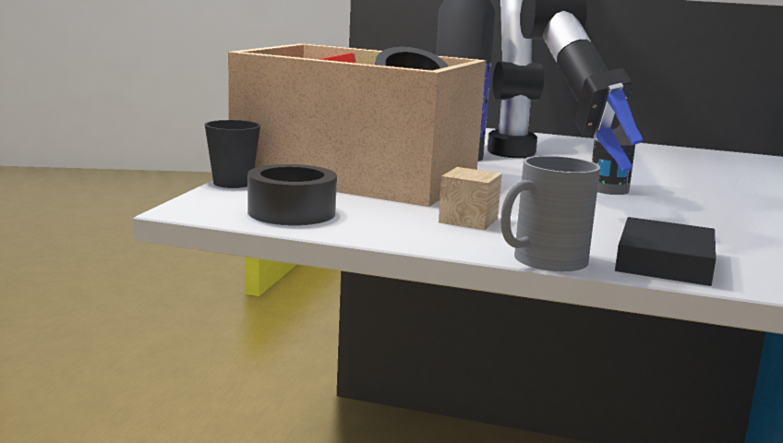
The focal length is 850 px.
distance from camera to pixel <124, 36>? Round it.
Depth: 367cm.
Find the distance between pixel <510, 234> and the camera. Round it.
Depth: 85cm.
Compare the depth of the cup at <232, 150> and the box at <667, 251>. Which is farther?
The cup is further.
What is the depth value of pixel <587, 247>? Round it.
The depth is 87cm.
